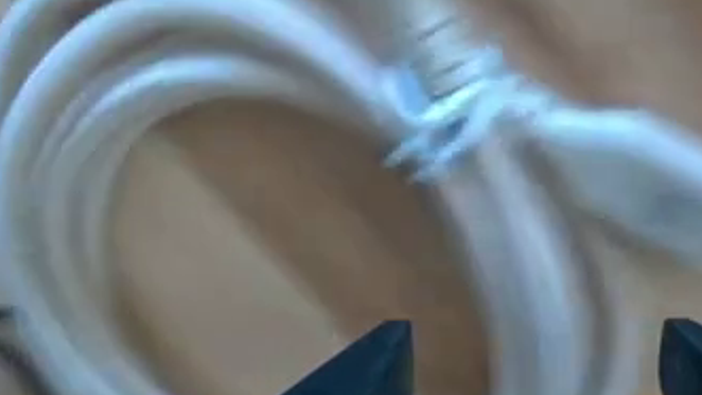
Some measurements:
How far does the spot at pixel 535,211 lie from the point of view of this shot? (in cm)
12.8 cm
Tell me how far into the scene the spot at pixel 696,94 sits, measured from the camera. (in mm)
113 mm
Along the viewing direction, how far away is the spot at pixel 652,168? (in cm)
11.5 cm
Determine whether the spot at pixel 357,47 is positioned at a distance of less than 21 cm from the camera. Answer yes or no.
yes
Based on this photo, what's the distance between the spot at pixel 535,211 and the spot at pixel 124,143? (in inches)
3.9 in
